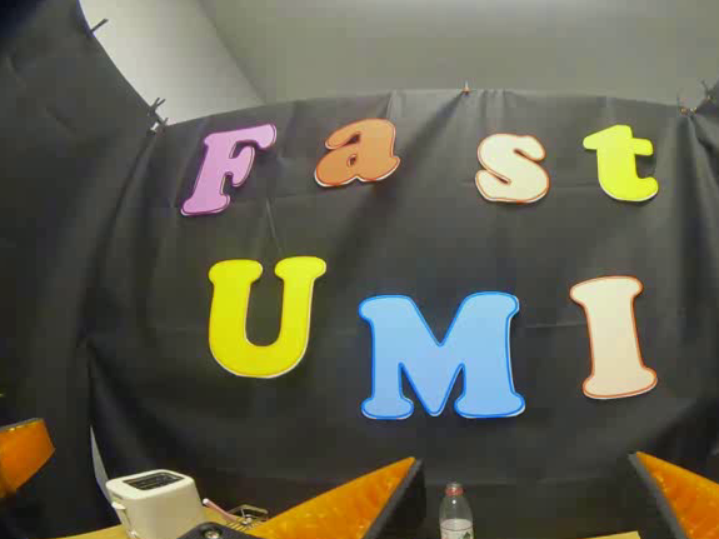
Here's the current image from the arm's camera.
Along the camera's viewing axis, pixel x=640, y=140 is 34 in out.
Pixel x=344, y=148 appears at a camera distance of 43 in.
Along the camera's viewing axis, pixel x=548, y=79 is 86 in out.
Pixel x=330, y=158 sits 43 in from the camera.
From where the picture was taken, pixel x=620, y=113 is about 36 in away.
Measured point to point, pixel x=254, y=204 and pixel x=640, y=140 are 43 in apart.
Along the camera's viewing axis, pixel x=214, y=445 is 36 in out.
